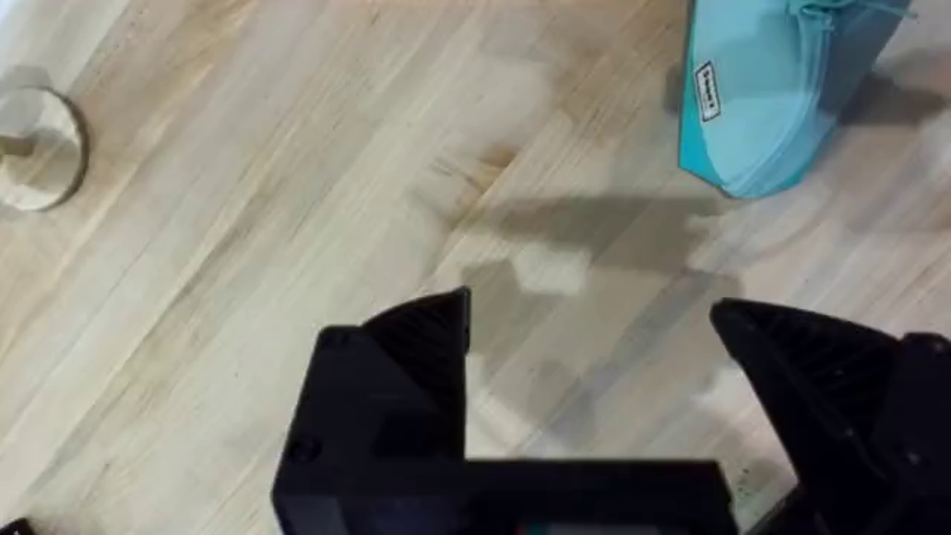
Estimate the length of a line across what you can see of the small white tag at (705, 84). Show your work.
True span ~ 3.2 cm
Edges: (702, 65), (712, 118)
Apparent span = sqrt((712 - 702)**2 + (118 - 65)**2) = 54 px
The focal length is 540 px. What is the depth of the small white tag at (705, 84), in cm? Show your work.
Depth = focal length * true span / apparent span = 540 * 3.2 / 54 = 32.0 cm
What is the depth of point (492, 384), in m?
0.393
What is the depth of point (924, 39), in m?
0.340
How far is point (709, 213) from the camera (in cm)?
36.4
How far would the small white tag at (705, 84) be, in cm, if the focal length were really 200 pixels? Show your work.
Depth = focal length * true span / apparent span = 200 * 3.2 / 54 = 11.9 cm
